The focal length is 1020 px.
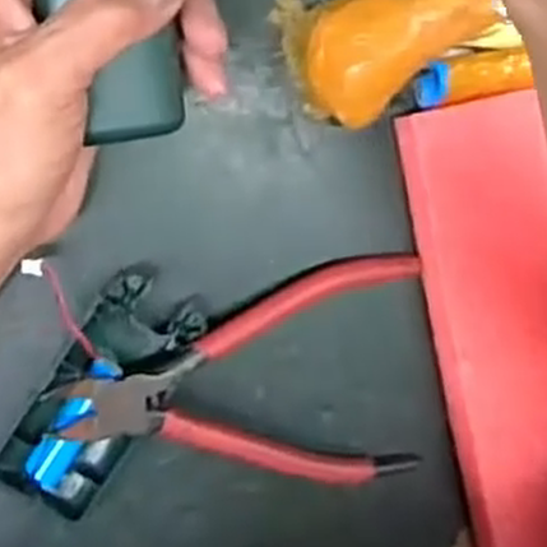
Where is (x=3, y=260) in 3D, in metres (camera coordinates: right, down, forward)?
(-0.089, -0.004, 0.332)

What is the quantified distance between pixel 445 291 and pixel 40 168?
0.167 meters

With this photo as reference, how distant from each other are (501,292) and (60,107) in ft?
0.608

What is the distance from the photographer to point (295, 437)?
0.419m

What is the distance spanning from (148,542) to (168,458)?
0.034m

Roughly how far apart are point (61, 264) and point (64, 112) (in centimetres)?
9.7

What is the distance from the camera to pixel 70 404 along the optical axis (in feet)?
1.244

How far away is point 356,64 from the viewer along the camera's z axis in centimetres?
36.2

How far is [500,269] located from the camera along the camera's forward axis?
1.283ft

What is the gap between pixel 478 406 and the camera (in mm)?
401

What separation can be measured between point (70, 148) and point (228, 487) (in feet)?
0.560

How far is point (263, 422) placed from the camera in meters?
0.414

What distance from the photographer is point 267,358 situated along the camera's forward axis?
16.06 inches

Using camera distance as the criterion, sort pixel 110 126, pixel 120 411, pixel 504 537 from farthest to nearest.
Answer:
pixel 504 537 > pixel 120 411 > pixel 110 126

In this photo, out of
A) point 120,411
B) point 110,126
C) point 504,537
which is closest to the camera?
point 110,126

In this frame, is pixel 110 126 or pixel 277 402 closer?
pixel 110 126

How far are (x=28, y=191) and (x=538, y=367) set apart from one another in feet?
0.677

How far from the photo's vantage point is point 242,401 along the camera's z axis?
1.345 feet

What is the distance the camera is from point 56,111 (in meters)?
0.300

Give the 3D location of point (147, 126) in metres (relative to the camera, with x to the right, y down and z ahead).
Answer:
(-0.042, -0.049, 0.335)

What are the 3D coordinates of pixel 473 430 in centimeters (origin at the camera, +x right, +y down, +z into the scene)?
(7.7, 6.0, 40.3)

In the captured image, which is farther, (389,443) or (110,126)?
(389,443)

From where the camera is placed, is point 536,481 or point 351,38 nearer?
point 351,38
